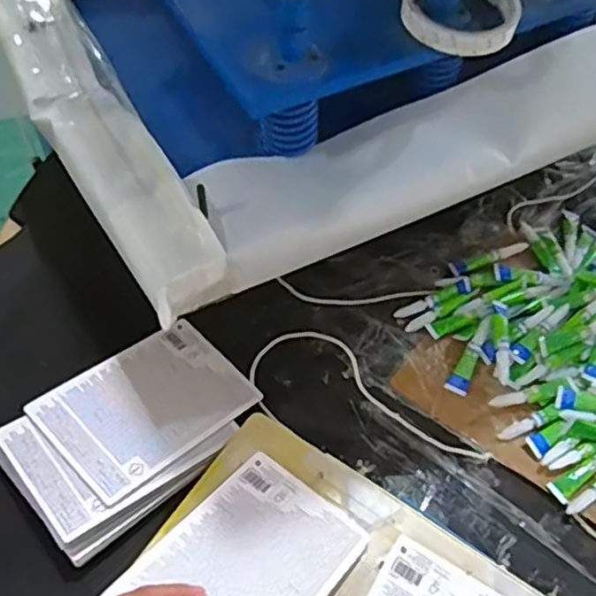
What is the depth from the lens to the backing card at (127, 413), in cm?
56.8
